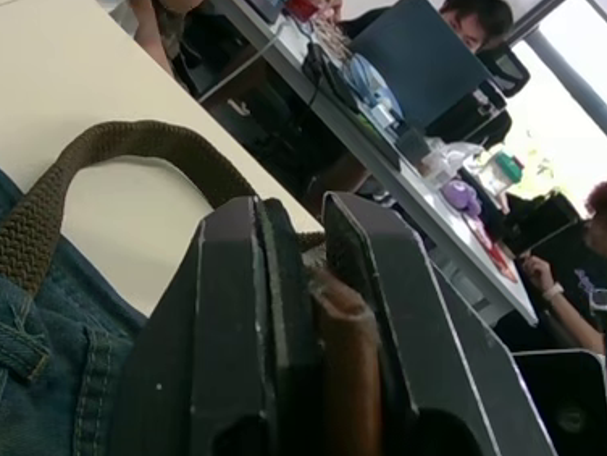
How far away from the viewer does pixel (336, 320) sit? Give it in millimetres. 64 mm
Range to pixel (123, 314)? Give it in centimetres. 23.5 cm
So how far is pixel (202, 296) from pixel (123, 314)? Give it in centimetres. 18.0 cm
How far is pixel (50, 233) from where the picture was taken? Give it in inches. 9.3 in
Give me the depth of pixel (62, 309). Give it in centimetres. 22.8 cm
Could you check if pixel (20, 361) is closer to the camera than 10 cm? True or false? false
